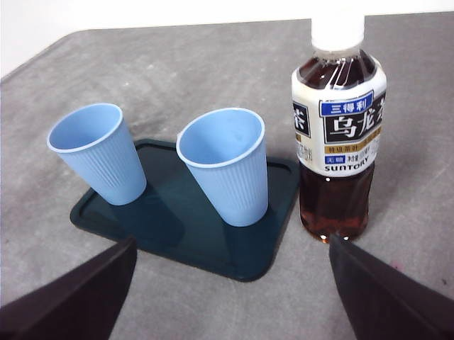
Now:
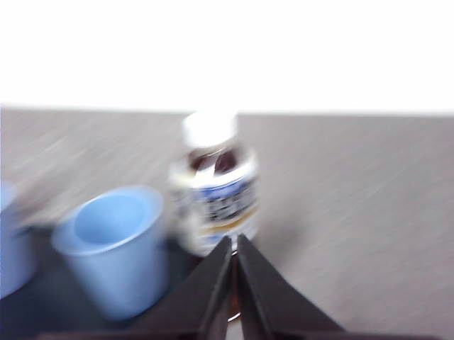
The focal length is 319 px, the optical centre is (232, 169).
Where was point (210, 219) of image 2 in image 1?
[331, 137]
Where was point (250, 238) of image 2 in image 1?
[371, 160]
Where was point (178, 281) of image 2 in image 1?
[283, 199]
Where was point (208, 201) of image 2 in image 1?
[331, 117]
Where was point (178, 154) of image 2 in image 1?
[278, 71]
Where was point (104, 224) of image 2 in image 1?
[214, 141]
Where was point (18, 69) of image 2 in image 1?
out of view
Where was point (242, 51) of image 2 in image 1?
out of view
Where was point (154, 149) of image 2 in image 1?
[253, 67]
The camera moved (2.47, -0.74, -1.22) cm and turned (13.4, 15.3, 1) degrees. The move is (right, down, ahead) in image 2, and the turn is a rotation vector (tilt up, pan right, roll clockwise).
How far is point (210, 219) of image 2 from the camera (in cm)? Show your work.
In image 1: (331, 137)
Lens distortion: small
Without the rotation = (331, 137) rotated by (-13.4, -15.3, -1) degrees = (243, 211)
Disparity in x = 243 - 210 = 33 px
Pixels from centre = 243 - 232 = 11 px
Depth = (focal length * move right - pixels from centre * move ahead) / disparity = (319 * 2.47 - 11 * (-1.22)) / 33 = (787.93 - (-13.42)) / 33 = 801.35 / 33 = 24.3 cm
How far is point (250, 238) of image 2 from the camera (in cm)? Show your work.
In image 1: (371, 160)
Lens distortion: small
Without the rotation = (371, 160) rotated by (-13.4, -15.3, -1) degrees = (280, 232)
Disparity in x = 280 - 250 = 30 px
Pixels from centre = 280 - 232 = 48 px
Depth = (focal length * move right - pixels from centre * move ahead) / disparity = (319 * 2.47 - 48 * (-1.22)) / 30 = (787.93 - (-58.56)) / 30 = 846.49 / 30 = 28.2 cm
